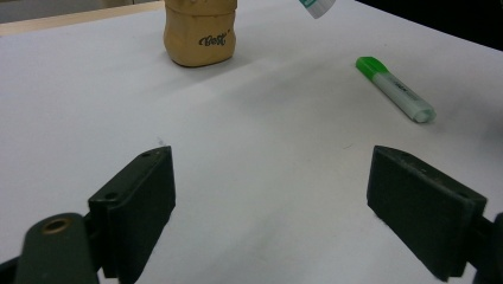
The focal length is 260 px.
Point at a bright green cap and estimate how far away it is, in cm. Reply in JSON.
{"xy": [369, 65], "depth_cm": 32.1}
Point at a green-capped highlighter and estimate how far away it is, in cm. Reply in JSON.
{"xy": [418, 109], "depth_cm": 26.2}
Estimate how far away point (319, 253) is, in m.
0.162
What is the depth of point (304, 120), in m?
0.254
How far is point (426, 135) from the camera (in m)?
0.257
